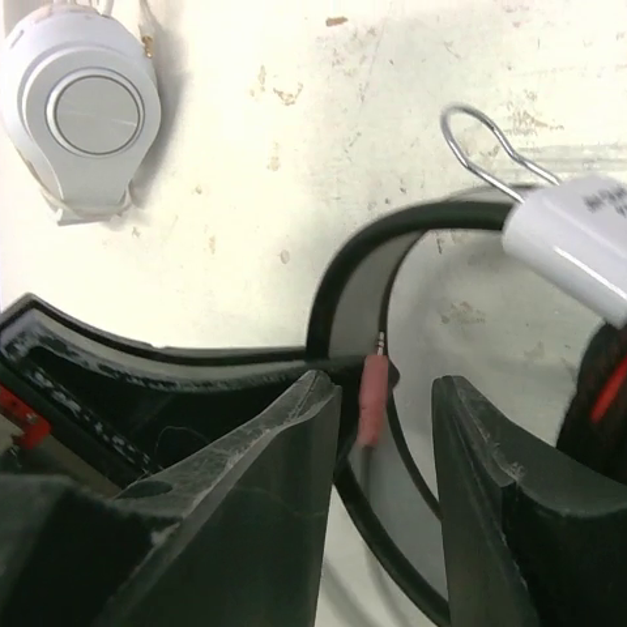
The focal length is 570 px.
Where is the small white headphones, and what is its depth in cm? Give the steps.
Location: (77, 98)
Opposite edges: (2, 118), (155, 87)
Span in the image = √((155 - 2)² + (118 - 87)²) = 156 px
True span ≈ 7.7 cm
Depth = focal length × true span / span in the image = 570 × 7.7 / 156 = 28.1 cm
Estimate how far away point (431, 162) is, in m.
0.229
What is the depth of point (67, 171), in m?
0.306
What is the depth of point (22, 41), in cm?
27.2
